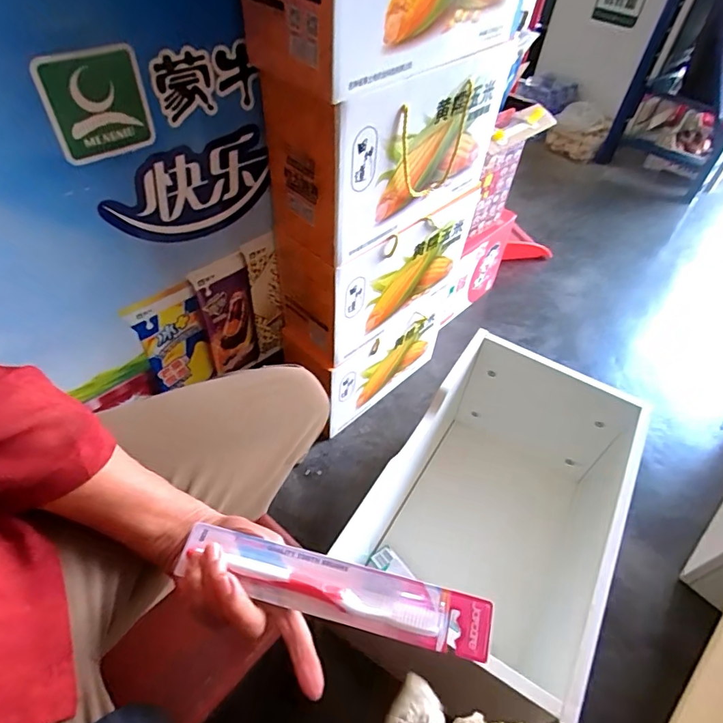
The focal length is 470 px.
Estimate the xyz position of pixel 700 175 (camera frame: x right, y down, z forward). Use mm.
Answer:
(1139, -624, 1573)

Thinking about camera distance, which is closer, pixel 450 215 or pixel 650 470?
pixel 450 215

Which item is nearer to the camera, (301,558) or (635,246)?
(301,558)

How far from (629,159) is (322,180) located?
1.578 metres

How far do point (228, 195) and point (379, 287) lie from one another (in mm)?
266

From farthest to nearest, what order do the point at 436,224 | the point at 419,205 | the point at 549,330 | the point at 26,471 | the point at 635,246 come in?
1. the point at 635,246
2. the point at 549,330
3. the point at 436,224
4. the point at 419,205
5. the point at 26,471

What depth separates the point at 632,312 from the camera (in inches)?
48.76

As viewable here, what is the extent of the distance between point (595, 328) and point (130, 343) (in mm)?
1035

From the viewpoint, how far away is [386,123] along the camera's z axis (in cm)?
55.2

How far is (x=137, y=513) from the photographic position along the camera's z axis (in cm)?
36.2

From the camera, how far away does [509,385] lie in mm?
843

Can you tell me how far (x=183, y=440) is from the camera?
1.485ft

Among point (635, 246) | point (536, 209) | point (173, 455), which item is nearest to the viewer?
point (173, 455)

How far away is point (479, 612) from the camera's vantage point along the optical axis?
1.126ft

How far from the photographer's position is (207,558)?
342 millimetres

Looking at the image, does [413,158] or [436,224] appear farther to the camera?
[436,224]

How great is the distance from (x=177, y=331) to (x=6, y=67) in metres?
0.362

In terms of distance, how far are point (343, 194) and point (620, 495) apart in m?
0.531

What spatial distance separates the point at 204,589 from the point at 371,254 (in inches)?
19.37

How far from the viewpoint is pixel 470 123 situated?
667 millimetres

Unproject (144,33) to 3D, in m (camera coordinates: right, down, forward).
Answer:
(-0.209, -0.317, 0.453)

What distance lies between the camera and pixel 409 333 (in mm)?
941

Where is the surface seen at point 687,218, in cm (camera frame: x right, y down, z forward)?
(107.7, -47.2, 154.7)
